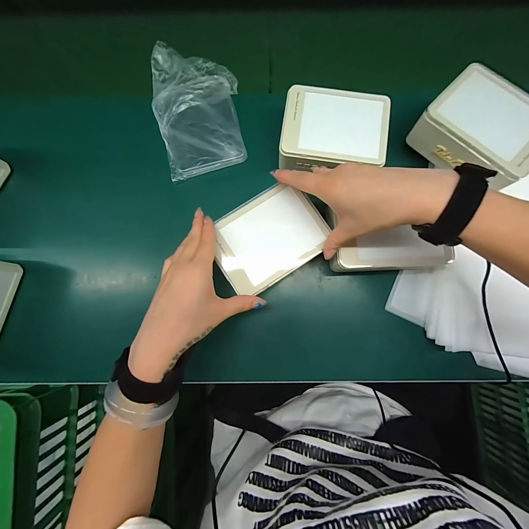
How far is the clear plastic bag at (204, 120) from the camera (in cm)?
36.6
